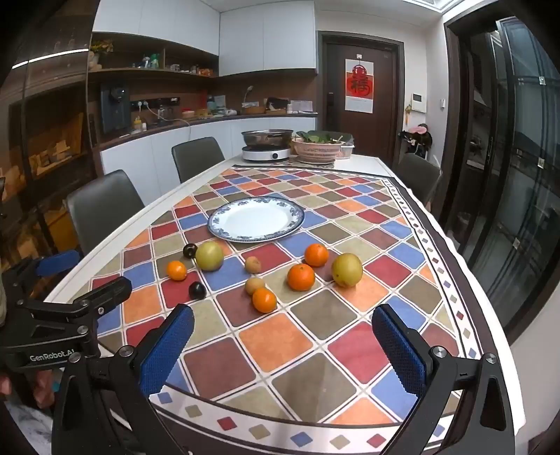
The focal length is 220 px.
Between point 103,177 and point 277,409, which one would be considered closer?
point 277,409

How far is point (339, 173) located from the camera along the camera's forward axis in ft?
2.769

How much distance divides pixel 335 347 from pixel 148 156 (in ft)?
4.553

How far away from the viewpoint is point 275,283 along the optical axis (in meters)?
0.326

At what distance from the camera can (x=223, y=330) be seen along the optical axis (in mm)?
252

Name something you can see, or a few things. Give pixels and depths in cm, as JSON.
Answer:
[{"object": "empty plate", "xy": [257, 218], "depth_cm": 49.8}]

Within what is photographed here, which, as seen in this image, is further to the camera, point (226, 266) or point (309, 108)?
point (309, 108)

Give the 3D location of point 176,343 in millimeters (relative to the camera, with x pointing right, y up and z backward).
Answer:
(-50, -48, -85)

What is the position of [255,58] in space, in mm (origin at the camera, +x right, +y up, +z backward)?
(-279, 1825, -1564)

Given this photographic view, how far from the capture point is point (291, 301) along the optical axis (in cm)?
29.5

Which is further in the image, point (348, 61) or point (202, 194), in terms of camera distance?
point (348, 61)

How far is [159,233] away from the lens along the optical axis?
45.7 centimetres

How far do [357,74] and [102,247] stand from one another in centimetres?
272.9

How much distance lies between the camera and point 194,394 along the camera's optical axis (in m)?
0.175

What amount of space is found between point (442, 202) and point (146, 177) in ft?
8.082

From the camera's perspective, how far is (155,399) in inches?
6.30

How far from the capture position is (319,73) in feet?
5.876

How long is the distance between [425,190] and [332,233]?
1.721 ft
